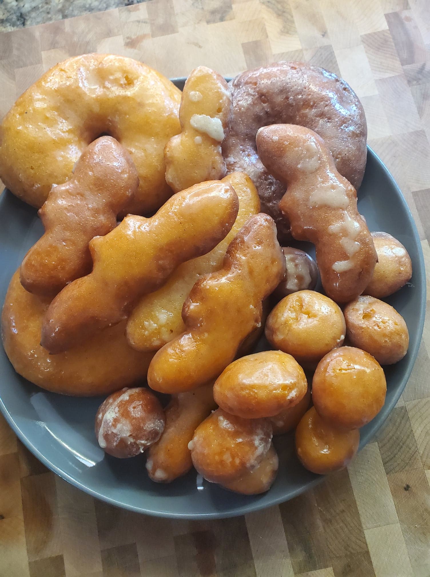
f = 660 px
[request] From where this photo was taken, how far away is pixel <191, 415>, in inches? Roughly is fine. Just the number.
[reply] 15
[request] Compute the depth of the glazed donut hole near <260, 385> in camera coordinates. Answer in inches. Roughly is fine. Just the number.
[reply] 14
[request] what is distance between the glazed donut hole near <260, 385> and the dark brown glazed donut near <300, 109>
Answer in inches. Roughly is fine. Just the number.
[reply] 7
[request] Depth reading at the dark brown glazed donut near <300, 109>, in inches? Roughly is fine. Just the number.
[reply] 16
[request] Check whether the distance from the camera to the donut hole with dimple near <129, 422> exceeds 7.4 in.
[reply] Yes
